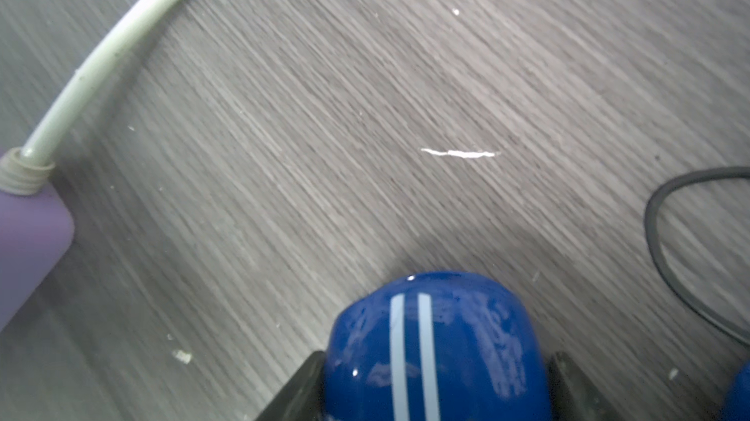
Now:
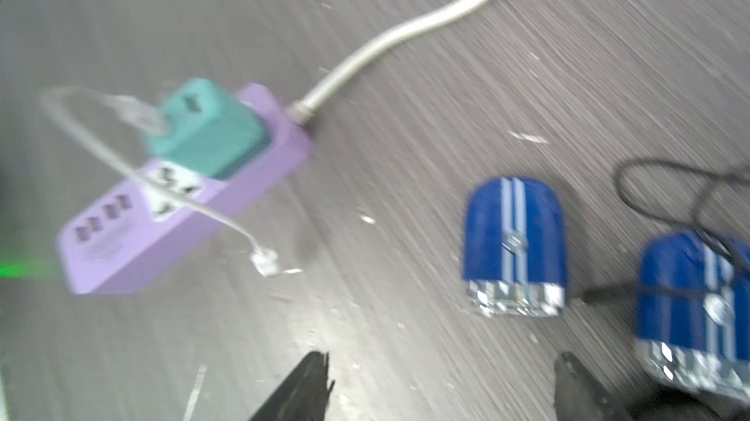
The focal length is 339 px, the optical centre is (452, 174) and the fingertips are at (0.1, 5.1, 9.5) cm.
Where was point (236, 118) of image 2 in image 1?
out of view
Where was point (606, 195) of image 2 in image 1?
[630, 259]
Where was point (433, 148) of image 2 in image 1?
[283, 201]
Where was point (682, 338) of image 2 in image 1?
out of view
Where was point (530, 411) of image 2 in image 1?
out of view
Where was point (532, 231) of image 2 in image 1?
out of view
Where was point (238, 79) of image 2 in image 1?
out of view
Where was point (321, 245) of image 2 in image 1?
[114, 412]
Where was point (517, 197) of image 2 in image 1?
[423, 350]
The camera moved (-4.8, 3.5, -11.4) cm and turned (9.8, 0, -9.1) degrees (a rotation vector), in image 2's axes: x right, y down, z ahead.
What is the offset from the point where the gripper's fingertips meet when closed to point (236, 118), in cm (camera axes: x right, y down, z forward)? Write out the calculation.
Match in image 1: out of view, so can't triangulate
Estimated depth: about 18.0 cm
Right of the camera: about -11.5 cm
Down from the camera: about -2.8 cm
From the fingertips = (right, down, depth) - fingertips = (-11.5, -2.8, 18.0) - (0.1, 5.1, 9.5) = (-11.6, -7.9, 8.5) cm
Between the fingers? no
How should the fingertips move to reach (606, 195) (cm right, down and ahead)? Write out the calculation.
Match in image 1: (630, 259)
Lens distortion: small
Corrected for the turn = (630, 259) rotated by (-9.8, 0, 9.1) degrees = (621, 354)
Disparity in y = 354 - 195 = 159 px
Pixels from centre = 354 - 174 = 180 px
Depth = (focal length * move down - pixels from centre * move ahead) / disparity = (339 * 3.5 - 180 * (-11.4)) / 159 = (1186.5 - (-2052)) / 159 = 3238.5 / 159 = 20.4 cm
Right of the camera: about 9.3 cm
Down from the camera: about 1.1 cm
From the fingertips = (right, down, depth) - fingertips = (9.3, 1.1, 20.4) - (0.1, 5.1, 9.5) = (9.2, -4.0, 10.9) cm
Between the fingers? no
